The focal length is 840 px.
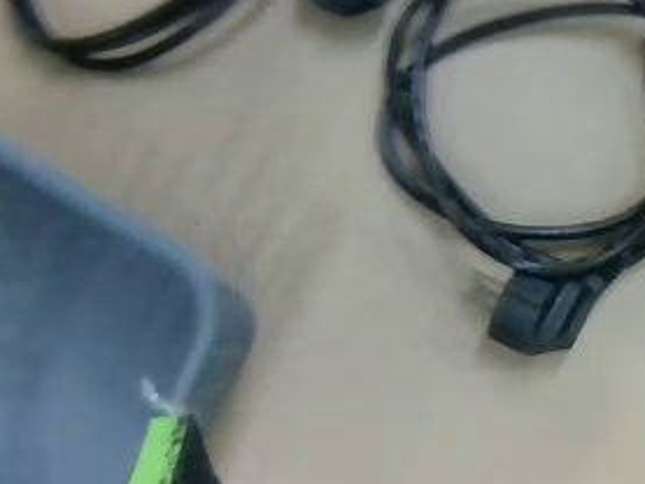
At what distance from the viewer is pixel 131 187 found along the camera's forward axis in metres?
0.401

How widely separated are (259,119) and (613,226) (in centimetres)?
17.1

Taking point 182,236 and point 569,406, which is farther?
point 182,236

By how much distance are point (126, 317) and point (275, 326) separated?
0.235 ft

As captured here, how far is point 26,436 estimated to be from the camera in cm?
39.4

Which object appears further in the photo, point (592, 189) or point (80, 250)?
point (80, 250)

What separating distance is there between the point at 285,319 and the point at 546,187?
13.4cm

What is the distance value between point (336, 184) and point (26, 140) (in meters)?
0.160

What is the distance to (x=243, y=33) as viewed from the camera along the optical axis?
403mm

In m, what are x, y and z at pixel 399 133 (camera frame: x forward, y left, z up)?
(0.388, -0.035, 0.050)

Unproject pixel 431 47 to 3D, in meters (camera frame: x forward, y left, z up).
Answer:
(0.387, -0.050, 0.091)

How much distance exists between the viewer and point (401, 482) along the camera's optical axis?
14.67 inches

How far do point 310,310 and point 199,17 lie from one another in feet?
0.485

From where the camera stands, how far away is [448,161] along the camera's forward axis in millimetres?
384

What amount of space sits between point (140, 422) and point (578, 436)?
203mm

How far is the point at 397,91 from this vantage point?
0.379m

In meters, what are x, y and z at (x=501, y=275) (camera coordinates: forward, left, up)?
(0.376, -0.081, -0.016)

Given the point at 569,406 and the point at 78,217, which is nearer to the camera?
the point at 569,406

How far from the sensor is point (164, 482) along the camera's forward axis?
0.406ft

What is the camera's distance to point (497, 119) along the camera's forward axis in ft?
1.258

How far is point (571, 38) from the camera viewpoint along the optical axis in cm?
38.4
